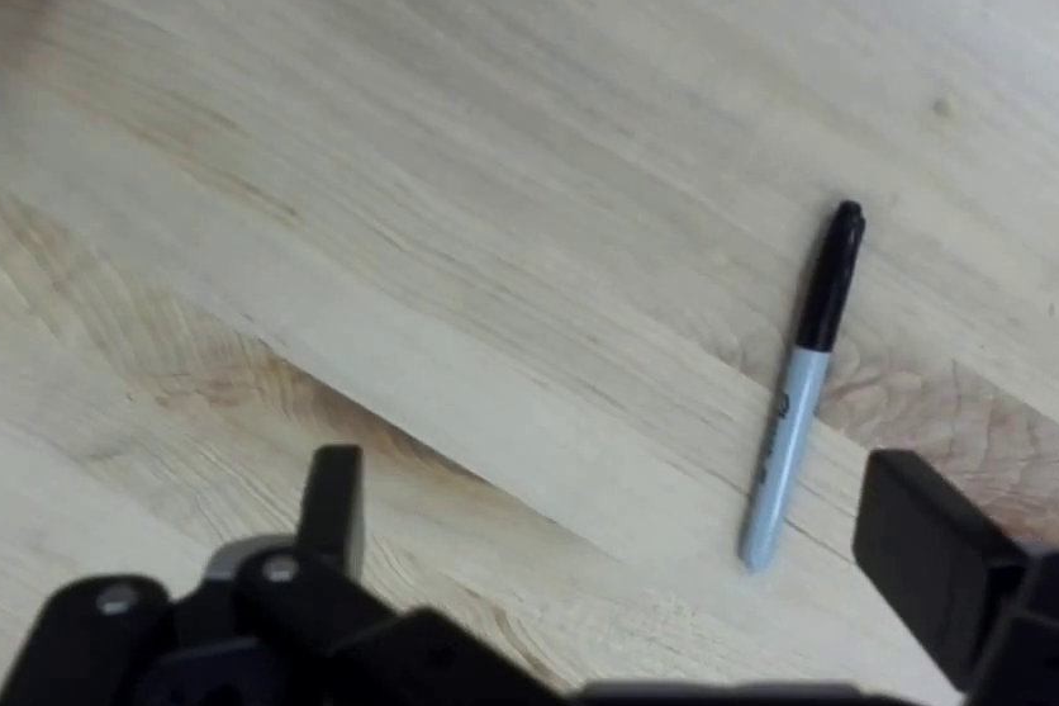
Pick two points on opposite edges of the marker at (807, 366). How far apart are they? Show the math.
Actual size ≈ 13.6 cm
Edges: (752, 571), (852, 201)
Apparent size = √((852 - 752)² + (571 - 201)²) = 383 px
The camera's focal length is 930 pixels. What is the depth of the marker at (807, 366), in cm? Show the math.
Distance = focal length · actual size / apparent size = 930 · 13.6 / 383 = 33.0 cm
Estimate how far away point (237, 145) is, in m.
0.336
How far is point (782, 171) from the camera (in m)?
0.317
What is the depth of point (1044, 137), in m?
0.305
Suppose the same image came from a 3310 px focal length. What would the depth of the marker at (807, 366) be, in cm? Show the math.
Distance = focal length · actual size / apparent size = 3310 · 13.6 / 383 = 117.5 cm
